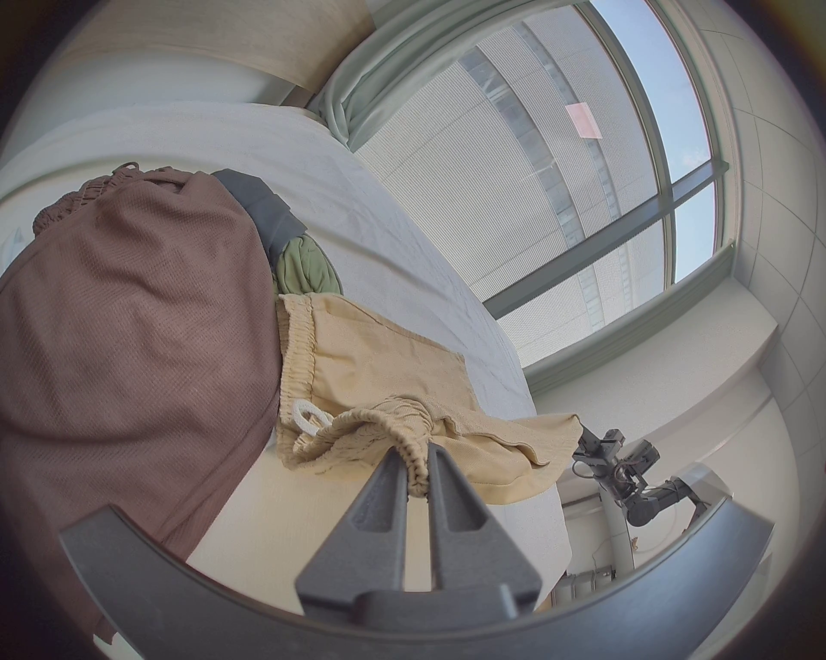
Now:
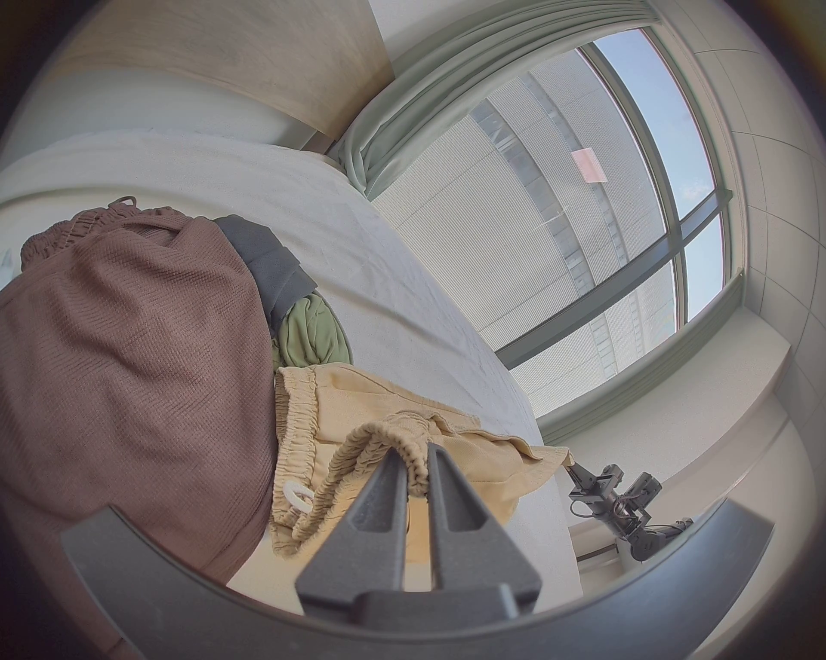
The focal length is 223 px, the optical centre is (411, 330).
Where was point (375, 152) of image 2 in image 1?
[357, 103]
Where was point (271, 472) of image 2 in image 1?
[277, 379]
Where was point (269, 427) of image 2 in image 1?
[274, 340]
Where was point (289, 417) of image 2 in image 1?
[290, 332]
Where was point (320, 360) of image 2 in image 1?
[314, 289]
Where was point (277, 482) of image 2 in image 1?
[283, 388]
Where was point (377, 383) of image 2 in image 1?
[366, 312]
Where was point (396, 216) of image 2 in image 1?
[381, 167]
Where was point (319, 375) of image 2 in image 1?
[314, 300]
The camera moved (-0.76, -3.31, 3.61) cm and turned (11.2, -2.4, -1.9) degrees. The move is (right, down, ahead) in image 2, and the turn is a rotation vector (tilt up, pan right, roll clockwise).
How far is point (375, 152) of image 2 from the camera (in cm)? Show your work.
Match in image 1: (357, 103)
Lens distortion: too large to triangulate
Depth ≈ 80.0 cm
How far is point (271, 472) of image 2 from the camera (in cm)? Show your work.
Match in image 1: (277, 379)
Lens distortion: too large to triangulate
Depth ≈ 13.0 cm
